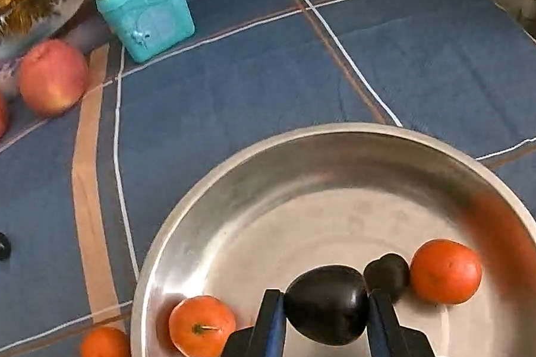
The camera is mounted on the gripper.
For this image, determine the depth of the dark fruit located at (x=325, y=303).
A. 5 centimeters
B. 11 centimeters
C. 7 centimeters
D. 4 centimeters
B.
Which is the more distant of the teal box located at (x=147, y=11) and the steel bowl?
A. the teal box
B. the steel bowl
A.
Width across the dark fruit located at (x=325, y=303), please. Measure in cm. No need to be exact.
3 centimeters
